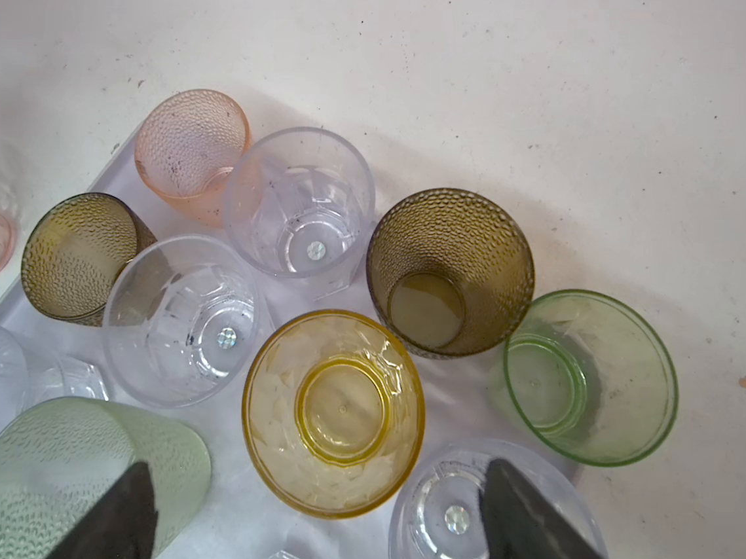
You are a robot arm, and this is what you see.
Is the gripper currently to the right of the tray near column 226, row 516, so that it must move left? (Y/N)
Y
Up or down, in the image from the gripper's camera, to point the fingers at the tray near column 226, row 516?
Down
What distance along the pointing axis separates the jaws from the tray near column 226, row 516?
~0.109 m
